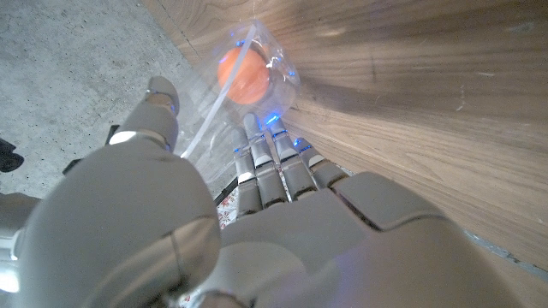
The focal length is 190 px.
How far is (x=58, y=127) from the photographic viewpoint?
0.624m

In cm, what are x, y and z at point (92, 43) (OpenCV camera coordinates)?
(-55.9, -33.5, 60.7)

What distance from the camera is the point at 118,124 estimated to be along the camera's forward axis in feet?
2.295

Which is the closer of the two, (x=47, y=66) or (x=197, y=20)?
(x=197, y=20)

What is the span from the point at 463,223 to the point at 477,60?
17.9 cm

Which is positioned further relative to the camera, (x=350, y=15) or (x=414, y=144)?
(x=414, y=144)

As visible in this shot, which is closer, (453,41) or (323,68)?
(453,41)

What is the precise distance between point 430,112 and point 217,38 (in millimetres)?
356

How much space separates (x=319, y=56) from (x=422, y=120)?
0.343ft

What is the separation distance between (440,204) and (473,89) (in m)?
0.144

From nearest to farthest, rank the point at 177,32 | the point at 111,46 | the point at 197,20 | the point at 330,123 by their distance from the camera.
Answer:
1. the point at 330,123
2. the point at 197,20
3. the point at 177,32
4. the point at 111,46

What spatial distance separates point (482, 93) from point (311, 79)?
148 mm

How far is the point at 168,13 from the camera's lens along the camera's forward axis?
1.619ft

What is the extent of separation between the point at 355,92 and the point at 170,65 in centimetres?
75.6

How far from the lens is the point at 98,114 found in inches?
26.10

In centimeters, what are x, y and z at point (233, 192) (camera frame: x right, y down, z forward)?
(-18.7, 16.2, 98.3)

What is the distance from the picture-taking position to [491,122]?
0.119m

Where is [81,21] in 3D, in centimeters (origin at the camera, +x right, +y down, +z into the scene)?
(-57.0, -38.1, 58.2)

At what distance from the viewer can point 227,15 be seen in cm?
27.5

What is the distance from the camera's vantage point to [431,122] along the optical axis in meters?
0.150

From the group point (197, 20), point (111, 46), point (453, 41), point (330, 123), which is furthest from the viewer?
point (111, 46)

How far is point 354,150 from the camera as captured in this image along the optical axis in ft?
0.877

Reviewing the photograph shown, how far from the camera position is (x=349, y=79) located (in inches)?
7.16
